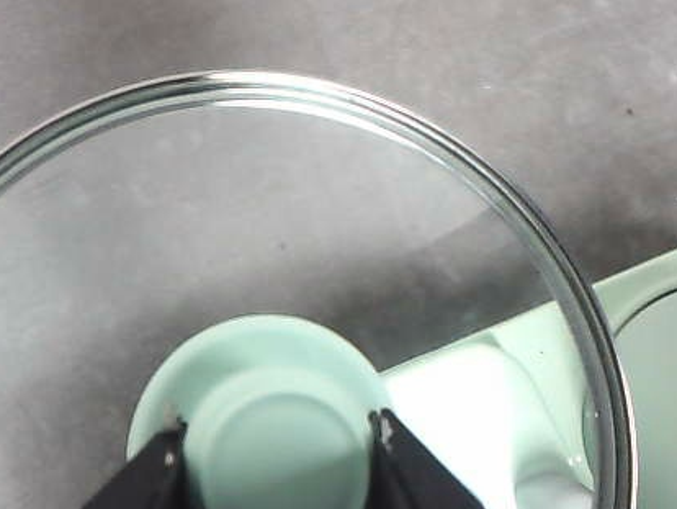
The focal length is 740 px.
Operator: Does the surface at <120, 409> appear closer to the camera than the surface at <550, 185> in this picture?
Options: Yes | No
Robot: Yes
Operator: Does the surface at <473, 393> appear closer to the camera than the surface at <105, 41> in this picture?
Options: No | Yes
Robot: Yes
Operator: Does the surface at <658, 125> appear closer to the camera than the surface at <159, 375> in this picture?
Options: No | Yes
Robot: No
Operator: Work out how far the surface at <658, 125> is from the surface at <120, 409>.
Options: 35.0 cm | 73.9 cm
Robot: 35.0 cm
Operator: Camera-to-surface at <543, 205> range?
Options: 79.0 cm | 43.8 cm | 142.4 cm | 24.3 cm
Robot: 43.8 cm
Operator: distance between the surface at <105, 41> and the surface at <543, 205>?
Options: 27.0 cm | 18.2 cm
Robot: 27.0 cm
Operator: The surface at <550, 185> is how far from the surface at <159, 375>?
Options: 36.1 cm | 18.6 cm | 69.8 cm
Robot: 36.1 cm
